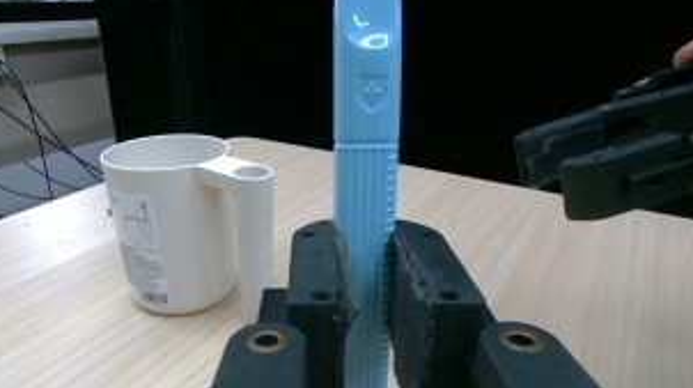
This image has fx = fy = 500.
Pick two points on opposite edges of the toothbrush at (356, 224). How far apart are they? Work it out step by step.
Physical size ≈ 1.1 cm
Opposite edges: (336, 224), (393, 224)
Apparent size = 393 − 336 = 57 px
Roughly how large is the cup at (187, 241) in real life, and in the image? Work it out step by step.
Physical size ≈ 11.8 cm
Opposite edges: (187, 134), (187, 313)
Apparent size = 313 − 134 = 179 px
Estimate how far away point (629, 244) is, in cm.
41.4
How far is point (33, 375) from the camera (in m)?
0.26
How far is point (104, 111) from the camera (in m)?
1.70
